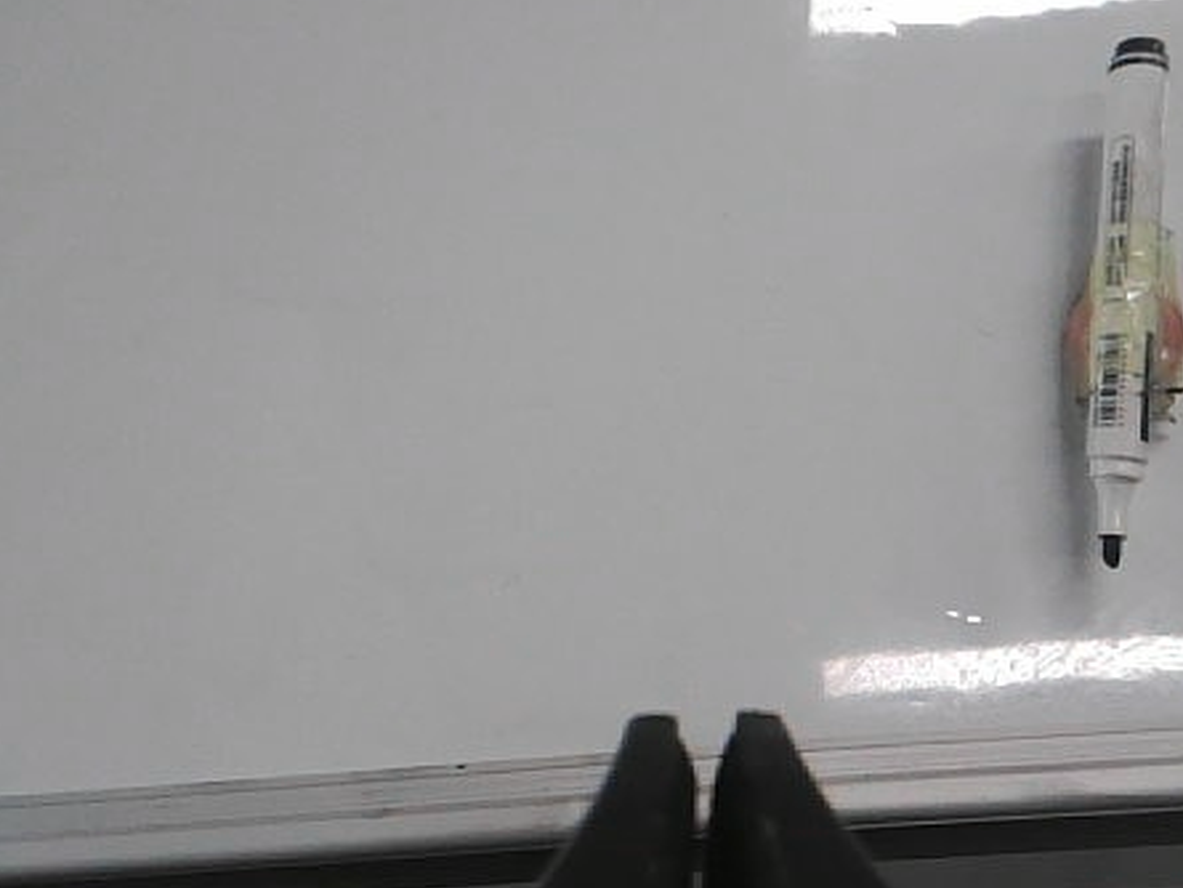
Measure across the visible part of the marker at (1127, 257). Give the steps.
Physical span ≈ 12.5 cm
Opposite edges: (1127, 41), (1127, 511)
Span in the image = 511 − 41 = 470 px
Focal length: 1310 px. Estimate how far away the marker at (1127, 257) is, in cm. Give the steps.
Distance = focal length × physical span ÷ span in the image = 1310 × 12.5 ÷ 470 = 34.8 cm
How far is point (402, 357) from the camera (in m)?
0.352
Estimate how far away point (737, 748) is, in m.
0.107
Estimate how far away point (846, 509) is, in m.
0.338
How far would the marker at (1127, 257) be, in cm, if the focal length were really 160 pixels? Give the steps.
Distance = focal length × physical span ÷ span in the image = 160 × 12.5 ÷ 470 = 4.3 cm
